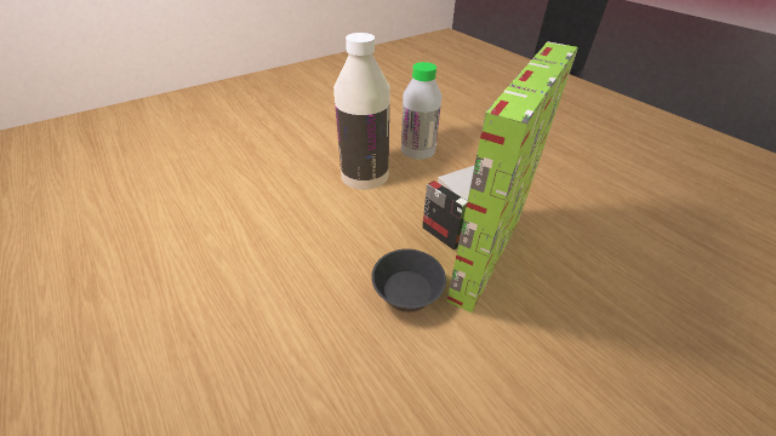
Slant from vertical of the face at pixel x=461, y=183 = 90°
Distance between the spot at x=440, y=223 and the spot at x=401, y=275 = 72mm
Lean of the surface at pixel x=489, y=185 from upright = 0°
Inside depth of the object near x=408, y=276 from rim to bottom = 20mm
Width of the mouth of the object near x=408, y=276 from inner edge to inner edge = 65mm
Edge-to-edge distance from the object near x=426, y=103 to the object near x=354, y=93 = 42mm
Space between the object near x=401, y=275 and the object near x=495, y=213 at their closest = 4mm
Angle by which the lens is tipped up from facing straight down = 47°
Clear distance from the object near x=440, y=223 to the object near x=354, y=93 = 91mm
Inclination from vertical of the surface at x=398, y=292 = 90°
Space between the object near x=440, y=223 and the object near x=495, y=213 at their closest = 18mm
